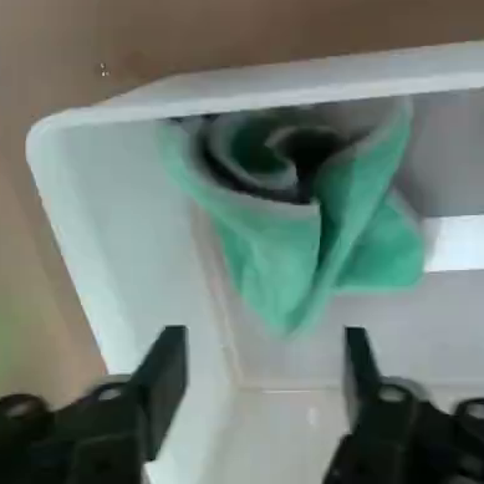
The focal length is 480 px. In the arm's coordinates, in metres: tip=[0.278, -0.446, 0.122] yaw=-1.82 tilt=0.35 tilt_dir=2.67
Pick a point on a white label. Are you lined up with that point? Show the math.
White label: pixel (467, 243)
Going straight down, the gripper lands at: (287, 237)
Error right in the picture: about 0.095 m
Error up in the picture: about -0.035 m
Picture right, in the arm's axes = (cos(yaw), sin(yaw)) = (cos(-1.82), sin(-1.82)) = (-0.247, -0.969)
Picture up, in the arm's axes = (-sin(yaw), cos(yaw)) = (0.969, -0.247)
Move = error right * picture right + error up * picture up = 0.095 * (-0.247, -0.969) + (-0.035) * (0.969, -0.247) = (-0.057, -0.083) m
Target = tip + move = (0.278, -0.446) + (-0.057, -0.083) = (0.221, -0.529) m
Length of the move = sqrt((-0.057)^2 + (-0.083)^2) = 0.101 m
Lined up (within 0.02 m)? 0.101 >= 0.02, so no
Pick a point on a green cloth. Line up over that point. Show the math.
Green cloth: pixel (321, 224)
Going straight down, the gripper lands at: (287, 237)
Error right in the picture: about 0.014 m
Error up in the picture: about -0.004 m
Picture right, in the arm's axes = (cos(yaw), sin(yaw)) = (cos(-1.82), sin(-1.82)) = (-0.247, -0.969)
Picture up, in the arm's axes = (-sin(yaw), cos(yaw)) = (0.969, -0.247)
Move = error right * picture right + error up * picture up = 0.014 * (-0.247, -0.969) + (-0.004) * (0.969, -0.247) = (-0.007, -0.013) m
Target = tip + move = (0.278, -0.446) + (-0.007, -0.013) = (0.271, -0.459) m
Length of the move = sqrt((-0.007)^2 + (-0.013)^2) = 0.015 m
Lined up to begin with (within 0.02 m)? 0.015 < 0.02, so yes
